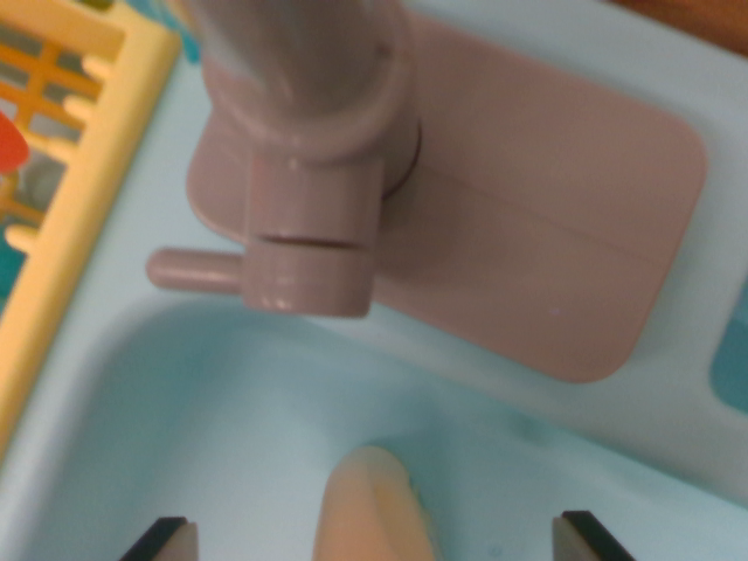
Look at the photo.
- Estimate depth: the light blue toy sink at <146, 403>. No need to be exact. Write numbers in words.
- one hundred seventy millimetres
